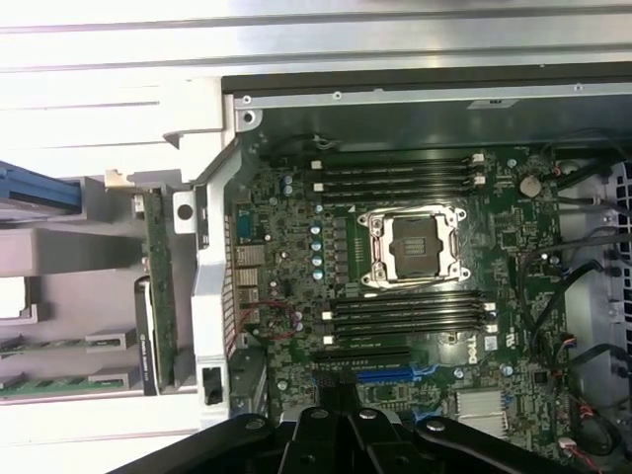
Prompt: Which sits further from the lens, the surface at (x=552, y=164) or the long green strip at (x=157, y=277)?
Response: The surface at (x=552, y=164) is the more distant one.

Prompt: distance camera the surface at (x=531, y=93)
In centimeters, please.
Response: Depth: 21.8 cm.

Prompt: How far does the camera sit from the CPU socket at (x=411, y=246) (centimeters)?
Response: Roughly 36.1 cm from the viewpoint.

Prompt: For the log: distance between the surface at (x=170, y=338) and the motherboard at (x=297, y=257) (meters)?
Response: The distance is about 0.129 m.

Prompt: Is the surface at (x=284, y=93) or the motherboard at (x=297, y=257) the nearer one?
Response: Closer: the surface at (x=284, y=93)

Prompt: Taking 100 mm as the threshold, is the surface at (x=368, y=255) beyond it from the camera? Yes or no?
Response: Yes.

